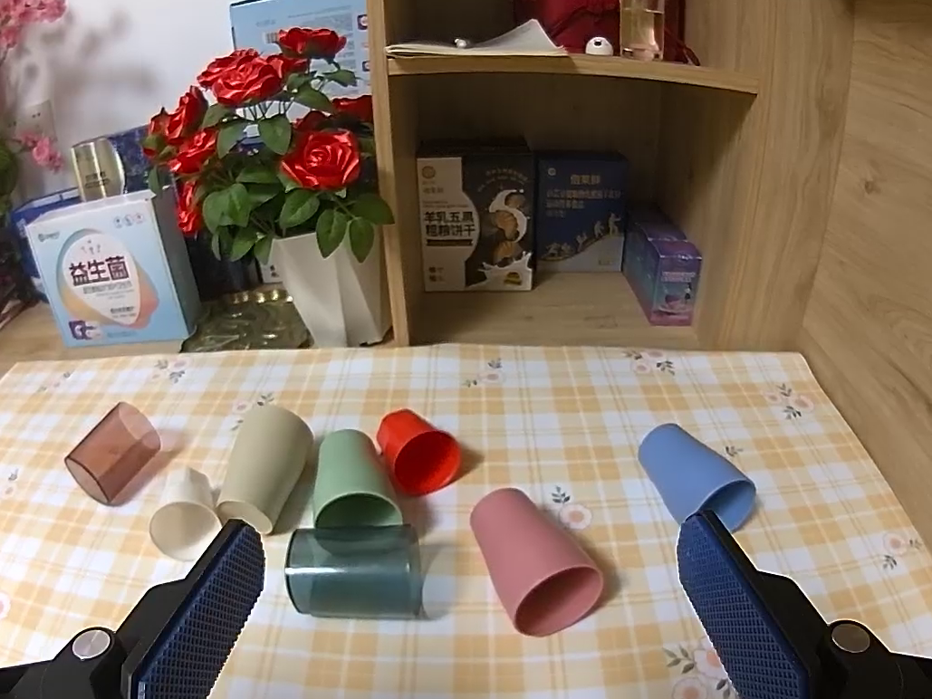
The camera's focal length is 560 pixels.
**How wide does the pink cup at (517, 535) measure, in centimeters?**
6.4 centimeters

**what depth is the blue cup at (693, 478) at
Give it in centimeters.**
It's about 43.4 centimeters away.

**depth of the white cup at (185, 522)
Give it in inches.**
Around 17.1 inches.

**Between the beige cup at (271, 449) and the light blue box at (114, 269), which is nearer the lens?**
That would be the beige cup.

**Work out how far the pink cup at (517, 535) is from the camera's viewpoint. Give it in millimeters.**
About 391 millimeters from the camera.

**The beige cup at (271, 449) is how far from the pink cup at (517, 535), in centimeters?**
23.4 centimeters

